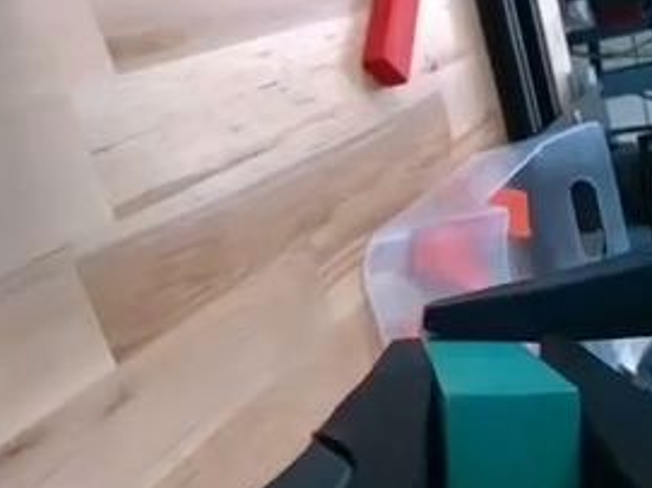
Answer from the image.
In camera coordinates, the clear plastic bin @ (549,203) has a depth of 52.8 cm.
